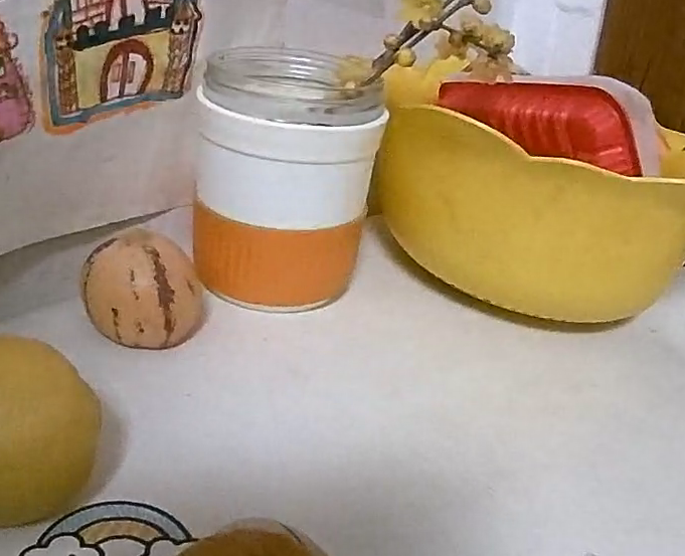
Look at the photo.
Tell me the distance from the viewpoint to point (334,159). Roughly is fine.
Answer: 31 centimeters or so.
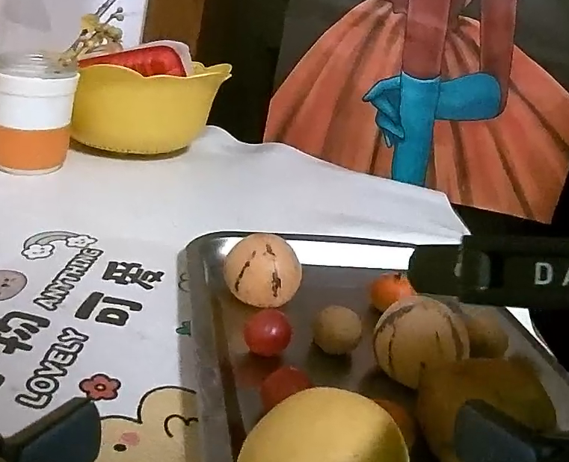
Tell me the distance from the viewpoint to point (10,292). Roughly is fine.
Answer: 29 centimeters or so.
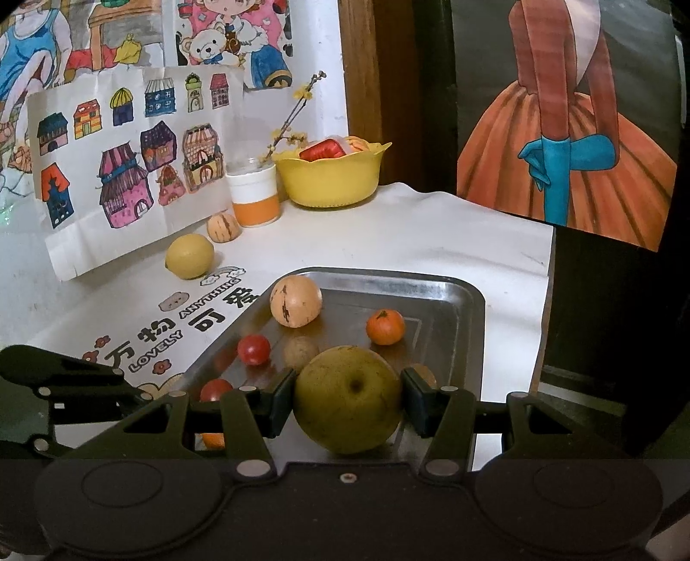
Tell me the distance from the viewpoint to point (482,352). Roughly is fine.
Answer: 21 centimeters or so.
